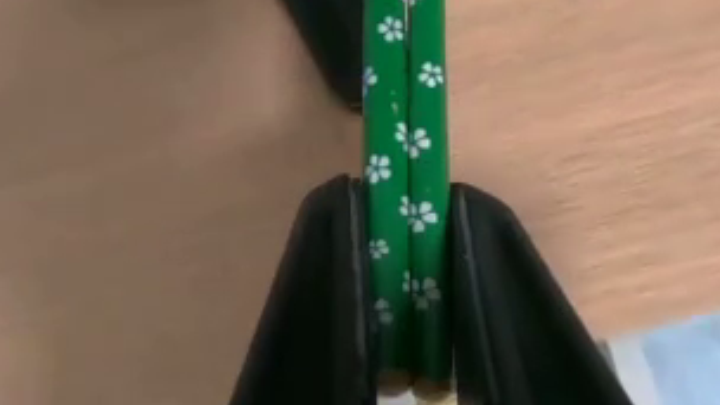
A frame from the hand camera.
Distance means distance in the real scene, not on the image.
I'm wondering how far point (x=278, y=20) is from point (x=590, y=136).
About 8.7 centimetres.
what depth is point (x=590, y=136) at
About 19.2 centimetres.
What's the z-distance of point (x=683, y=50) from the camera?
About 19.6 centimetres.
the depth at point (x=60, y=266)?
About 19.3 centimetres.
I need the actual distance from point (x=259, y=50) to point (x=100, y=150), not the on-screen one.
About 4.9 centimetres.
